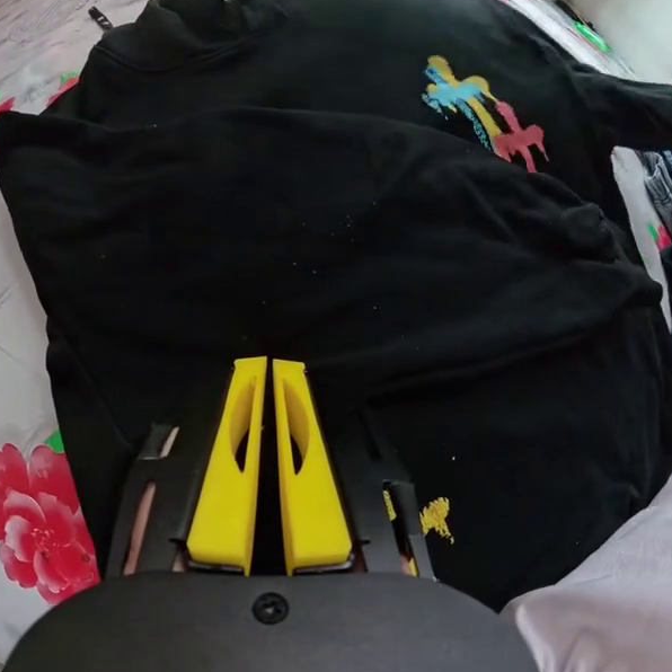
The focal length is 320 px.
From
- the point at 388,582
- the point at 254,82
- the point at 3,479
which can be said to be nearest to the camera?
the point at 388,582

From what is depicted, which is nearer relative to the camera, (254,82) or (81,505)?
(81,505)

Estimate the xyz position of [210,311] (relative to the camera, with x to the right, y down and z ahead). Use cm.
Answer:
(-7.3, -1.5, 17.7)

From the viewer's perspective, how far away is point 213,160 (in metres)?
0.193

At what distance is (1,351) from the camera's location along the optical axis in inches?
6.20

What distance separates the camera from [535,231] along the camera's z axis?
9.66 inches

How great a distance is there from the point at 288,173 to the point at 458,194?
0.126m

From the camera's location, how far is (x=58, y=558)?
13.8 cm

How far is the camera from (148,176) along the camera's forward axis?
0.595ft

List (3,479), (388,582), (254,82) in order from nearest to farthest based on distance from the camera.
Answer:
1. (388,582)
2. (3,479)
3. (254,82)

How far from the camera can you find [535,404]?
228mm

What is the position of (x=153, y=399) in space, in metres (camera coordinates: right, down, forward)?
(-0.106, 0.036, 0.162)

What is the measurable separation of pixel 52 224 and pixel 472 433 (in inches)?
12.98

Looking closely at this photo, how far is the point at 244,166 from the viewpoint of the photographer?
197 mm

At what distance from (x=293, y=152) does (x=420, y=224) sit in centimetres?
10.3

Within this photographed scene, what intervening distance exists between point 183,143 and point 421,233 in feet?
0.601

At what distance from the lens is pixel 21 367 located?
0.528 feet

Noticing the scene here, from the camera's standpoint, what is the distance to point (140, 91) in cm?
20.4

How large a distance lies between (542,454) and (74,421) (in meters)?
0.346

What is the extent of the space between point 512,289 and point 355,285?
12.4 centimetres

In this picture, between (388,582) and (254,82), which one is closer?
(388,582)

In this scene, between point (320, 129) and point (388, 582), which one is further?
point (320, 129)

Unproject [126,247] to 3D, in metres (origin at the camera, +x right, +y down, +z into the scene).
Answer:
(-0.129, -0.059, 0.168)
